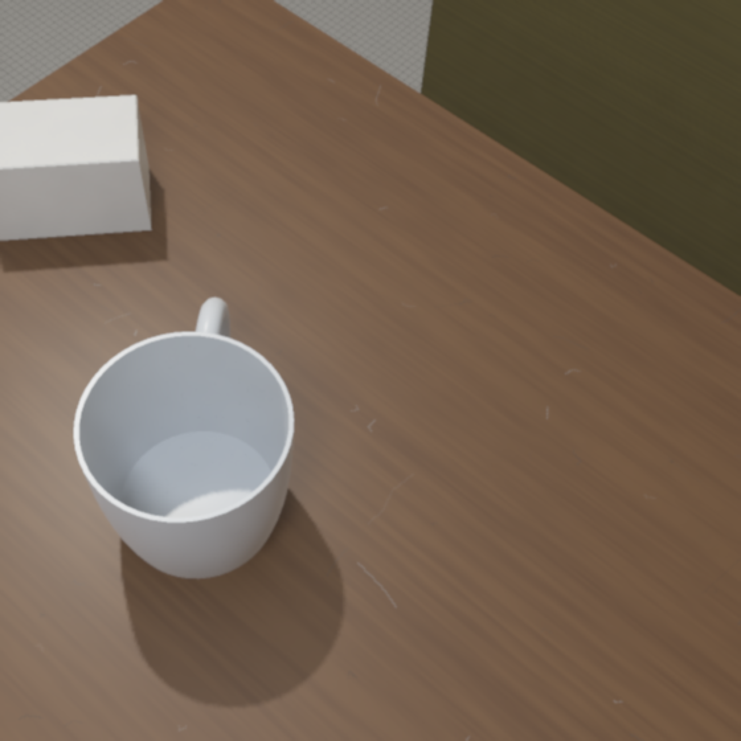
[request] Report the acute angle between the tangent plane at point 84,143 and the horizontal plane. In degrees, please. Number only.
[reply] 0
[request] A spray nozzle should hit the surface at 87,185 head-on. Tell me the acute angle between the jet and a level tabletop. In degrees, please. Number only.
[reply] 0
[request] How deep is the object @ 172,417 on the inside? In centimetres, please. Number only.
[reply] 6.8
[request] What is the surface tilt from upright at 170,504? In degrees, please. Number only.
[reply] 90
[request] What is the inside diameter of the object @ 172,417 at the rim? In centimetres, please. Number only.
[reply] 7.8
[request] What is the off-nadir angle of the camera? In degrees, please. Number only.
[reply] 32
